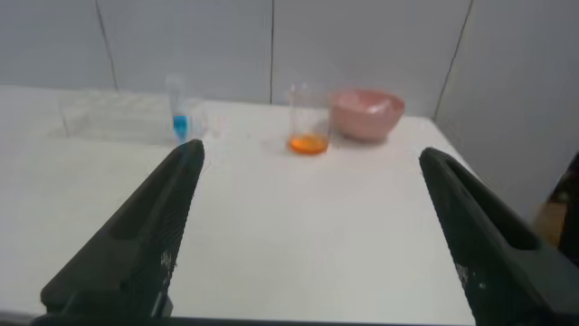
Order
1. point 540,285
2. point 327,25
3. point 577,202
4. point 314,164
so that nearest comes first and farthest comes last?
1. point 540,285
2. point 314,164
3. point 327,25
4. point 577,202

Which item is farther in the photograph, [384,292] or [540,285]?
[384,292]

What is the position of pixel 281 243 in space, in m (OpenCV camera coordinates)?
(-0.006, 0.089, 0.340)

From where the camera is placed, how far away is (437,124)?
0.72 m

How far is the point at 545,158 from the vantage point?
75.5 centimetres

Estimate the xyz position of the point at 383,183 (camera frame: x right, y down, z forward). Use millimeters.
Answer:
(148, 26, 454)

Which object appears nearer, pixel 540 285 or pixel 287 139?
pixel 540 285

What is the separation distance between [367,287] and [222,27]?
0.60 m

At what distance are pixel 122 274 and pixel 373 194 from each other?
1.309 feet

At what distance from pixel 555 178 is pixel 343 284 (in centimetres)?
83.9

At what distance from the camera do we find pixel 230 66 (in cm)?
69.6

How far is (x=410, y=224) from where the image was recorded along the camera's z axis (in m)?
0.38

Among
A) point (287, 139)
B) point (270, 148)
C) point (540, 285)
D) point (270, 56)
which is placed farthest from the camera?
point (270, 56)

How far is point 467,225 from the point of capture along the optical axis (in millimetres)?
87

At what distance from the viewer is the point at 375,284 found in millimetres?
297

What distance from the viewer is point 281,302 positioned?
0.904 feet

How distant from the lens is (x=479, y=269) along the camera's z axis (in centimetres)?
8.2

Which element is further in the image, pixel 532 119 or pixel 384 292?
pixel 532 119

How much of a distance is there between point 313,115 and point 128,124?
0.36m

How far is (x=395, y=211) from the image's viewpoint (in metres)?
0.40

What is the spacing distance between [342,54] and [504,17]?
328mm

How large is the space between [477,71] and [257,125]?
0.50 meters

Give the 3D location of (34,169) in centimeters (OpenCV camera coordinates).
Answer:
(-38.7, 0.5, 44.5)
